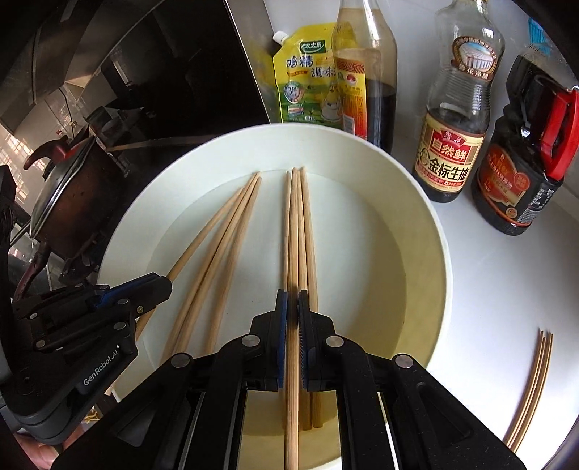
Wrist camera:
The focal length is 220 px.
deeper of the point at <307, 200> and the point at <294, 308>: the point at <307, 200>
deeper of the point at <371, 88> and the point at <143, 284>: the point at <371, 88>
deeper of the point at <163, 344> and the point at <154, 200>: the point at <154, 200>
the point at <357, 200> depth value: 8.0 inches
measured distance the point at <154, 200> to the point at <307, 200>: 6.6 inches
